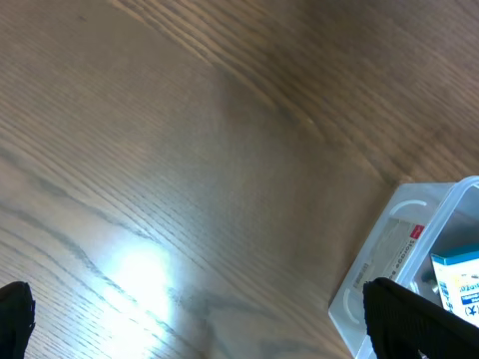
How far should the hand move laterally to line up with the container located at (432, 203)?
About 185 mm right, I think.
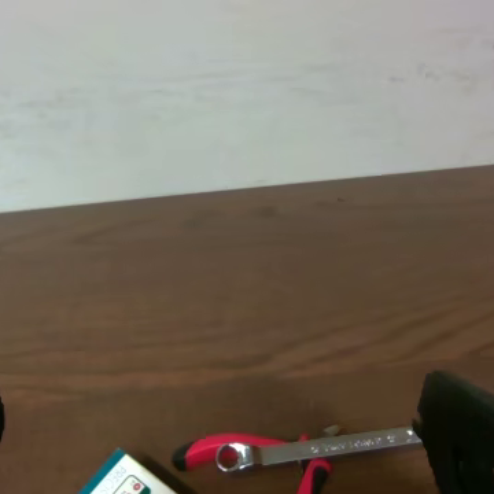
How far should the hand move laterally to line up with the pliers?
About 3 mm left, I think.
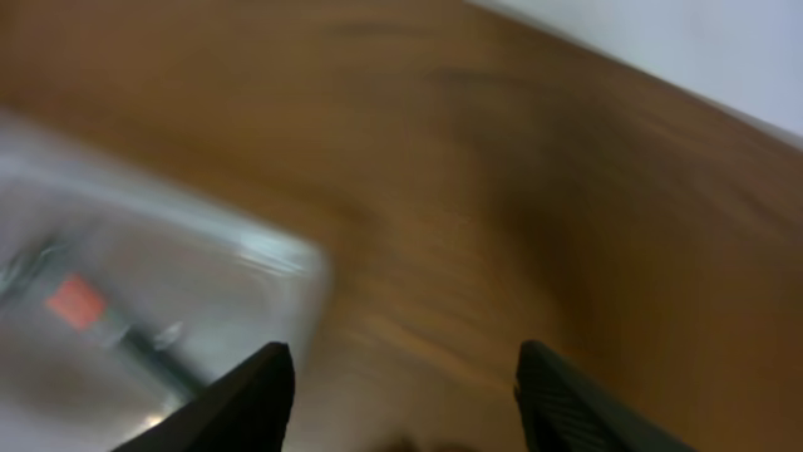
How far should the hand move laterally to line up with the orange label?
About 250 mm left, I think.
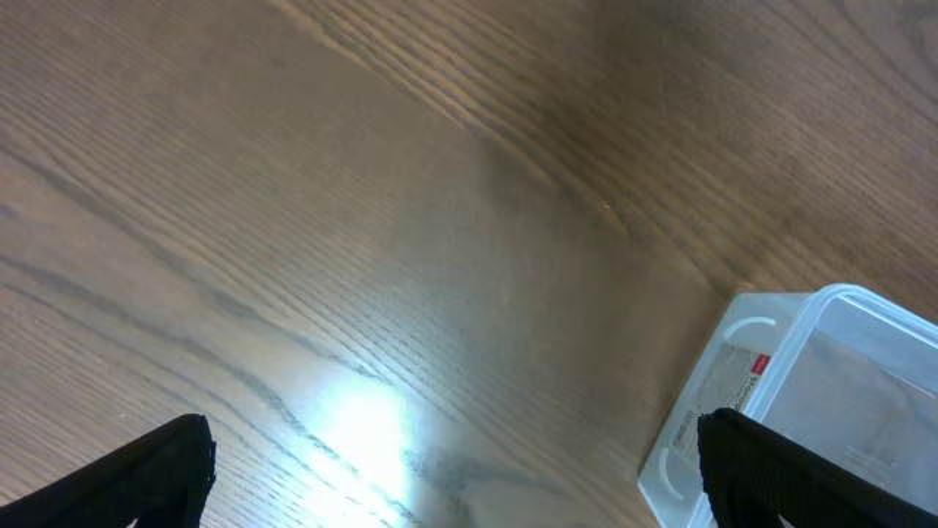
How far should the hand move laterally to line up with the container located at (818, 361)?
About 254 mm right, I think.
